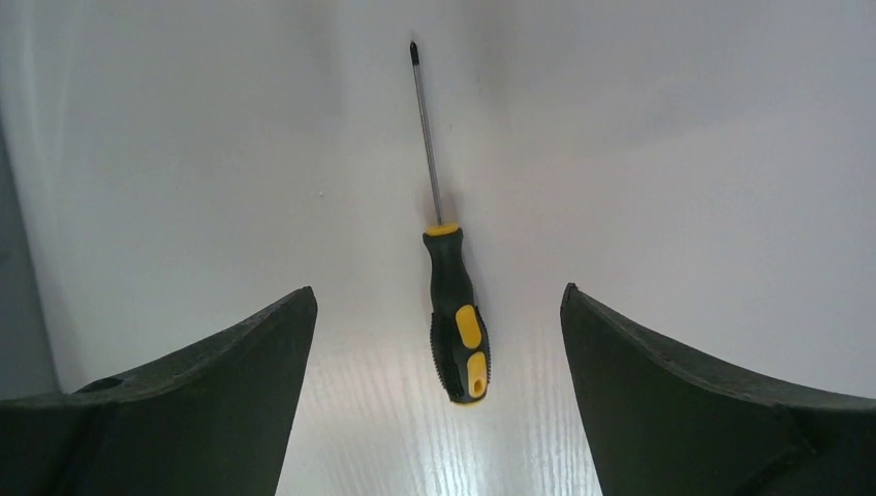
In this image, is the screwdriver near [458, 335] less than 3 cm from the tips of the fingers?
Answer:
No.
